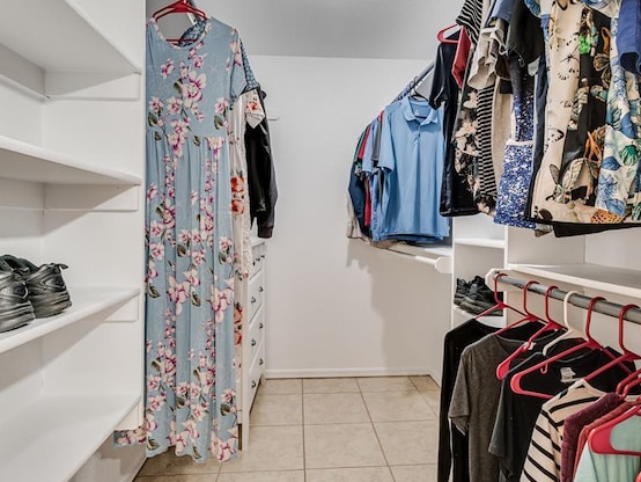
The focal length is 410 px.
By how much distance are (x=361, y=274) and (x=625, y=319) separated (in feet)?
7.30

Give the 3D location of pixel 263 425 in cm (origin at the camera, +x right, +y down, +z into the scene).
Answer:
(-31, 99, 223)

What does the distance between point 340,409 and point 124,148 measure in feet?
6.18

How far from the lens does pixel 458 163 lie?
1272mm

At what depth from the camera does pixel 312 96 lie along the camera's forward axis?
2.89 meters

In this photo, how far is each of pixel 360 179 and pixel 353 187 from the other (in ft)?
0.24

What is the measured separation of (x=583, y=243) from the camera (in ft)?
4.31

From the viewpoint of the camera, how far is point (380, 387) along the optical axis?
2786mm

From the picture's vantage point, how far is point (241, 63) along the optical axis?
1.49 meters

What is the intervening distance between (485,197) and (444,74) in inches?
21.7

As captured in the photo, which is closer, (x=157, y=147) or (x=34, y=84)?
(x=34, y=84)

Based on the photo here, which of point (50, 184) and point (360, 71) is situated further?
point (360, 71)

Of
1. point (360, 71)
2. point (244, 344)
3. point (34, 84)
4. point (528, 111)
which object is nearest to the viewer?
point (528, 111)

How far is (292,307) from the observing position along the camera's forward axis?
2.96 m

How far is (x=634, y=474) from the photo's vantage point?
702 mm

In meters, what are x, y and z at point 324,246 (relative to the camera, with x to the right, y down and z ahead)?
(0.03, 0.03, 2.96)

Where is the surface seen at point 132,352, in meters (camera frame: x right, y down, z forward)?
(-0.58, 0.35, 1.28)

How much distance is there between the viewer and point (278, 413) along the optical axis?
2.39 meters

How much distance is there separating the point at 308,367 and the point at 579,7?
105 inches

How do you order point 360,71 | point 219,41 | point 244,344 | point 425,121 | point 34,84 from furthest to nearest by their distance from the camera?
point 360,71, point 425,121, point 244,344, point 219,41, point 34,84

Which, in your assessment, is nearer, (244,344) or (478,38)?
(478,38)

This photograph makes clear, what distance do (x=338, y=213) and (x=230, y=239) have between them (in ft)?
5.10

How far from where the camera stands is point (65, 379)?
126 centimetres
